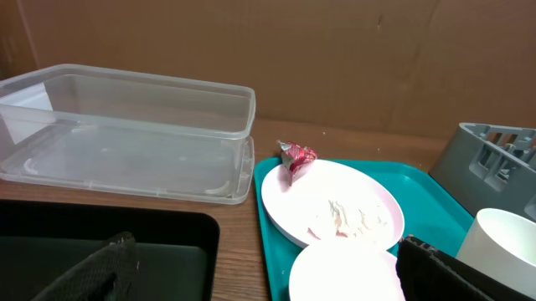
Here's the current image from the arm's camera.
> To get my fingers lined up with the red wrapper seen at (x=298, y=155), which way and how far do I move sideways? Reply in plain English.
The side-to-side move that centers the gripper on the red wrapper seen at (x=298, y=155) is 4 centimetres to the right.
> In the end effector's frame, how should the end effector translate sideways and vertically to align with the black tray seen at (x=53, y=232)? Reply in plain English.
The alignment correction needed for the black tray seen at (x=53, y=232) in the gripper frame is 21 centimetres to the left and 12 centimetres down.
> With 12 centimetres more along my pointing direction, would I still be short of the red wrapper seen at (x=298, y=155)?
yep
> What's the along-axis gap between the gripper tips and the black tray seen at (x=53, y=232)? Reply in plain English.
The forward offset of the black tray seen at (x=53, y=232) from the gripper's fingertips along the tool axis is 13 centimetres.
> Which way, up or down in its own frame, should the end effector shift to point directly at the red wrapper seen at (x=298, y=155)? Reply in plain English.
For pointing at the red wrapper seen at (x=298, y=155), the required vertical shift in the gripper's frame is down.
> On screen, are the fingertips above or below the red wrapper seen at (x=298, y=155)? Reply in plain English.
In the frame, the fingertips are below the red wrapper seen at (x=298, y=155).
